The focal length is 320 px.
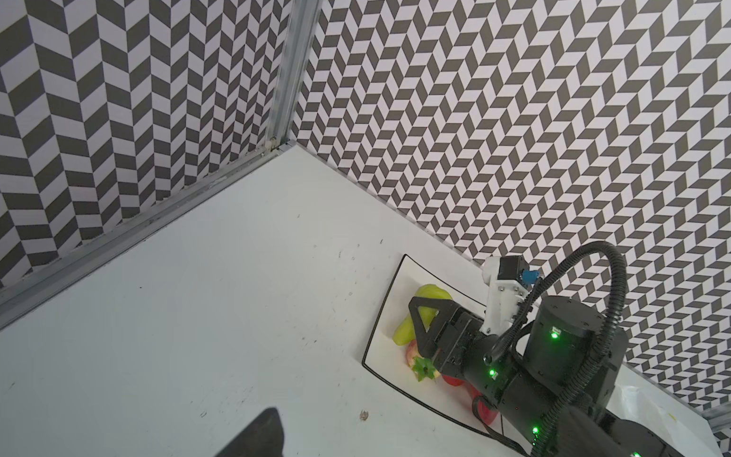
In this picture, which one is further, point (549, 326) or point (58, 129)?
point (58, 129)

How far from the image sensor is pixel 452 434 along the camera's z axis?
399 mm

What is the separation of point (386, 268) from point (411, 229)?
5.37 inches

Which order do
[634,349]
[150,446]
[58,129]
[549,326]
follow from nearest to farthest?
[549,326] < [150,446] < [58,129] < [634,349]

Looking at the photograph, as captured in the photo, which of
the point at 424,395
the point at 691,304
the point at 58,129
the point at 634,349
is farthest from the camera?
the point at 634,349

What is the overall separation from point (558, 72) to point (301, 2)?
0.428 metres

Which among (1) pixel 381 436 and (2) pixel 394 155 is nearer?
(1) pixel 381 436

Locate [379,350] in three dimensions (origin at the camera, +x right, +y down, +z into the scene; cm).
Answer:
(2.3, 16.4, 44.6)

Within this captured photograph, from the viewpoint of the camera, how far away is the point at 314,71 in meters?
0.623

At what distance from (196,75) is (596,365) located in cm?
52.8

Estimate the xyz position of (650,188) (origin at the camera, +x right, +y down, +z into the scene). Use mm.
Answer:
(491, -67, 484)

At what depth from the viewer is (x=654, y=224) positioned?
0.506 meters

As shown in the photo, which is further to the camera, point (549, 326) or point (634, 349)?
point (634, 349)

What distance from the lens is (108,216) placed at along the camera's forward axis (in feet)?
1.431

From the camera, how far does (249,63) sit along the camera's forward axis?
0.532m

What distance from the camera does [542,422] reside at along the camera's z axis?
25.3cm

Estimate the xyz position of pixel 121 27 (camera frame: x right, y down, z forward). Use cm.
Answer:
(-22.0, -17.2, 33.4)

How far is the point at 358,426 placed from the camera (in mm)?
370

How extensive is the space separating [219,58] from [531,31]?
0.451 m

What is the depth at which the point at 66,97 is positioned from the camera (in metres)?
0.323

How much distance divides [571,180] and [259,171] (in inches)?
22.17

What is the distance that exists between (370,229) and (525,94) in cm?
35.2

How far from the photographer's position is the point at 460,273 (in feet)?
2.107
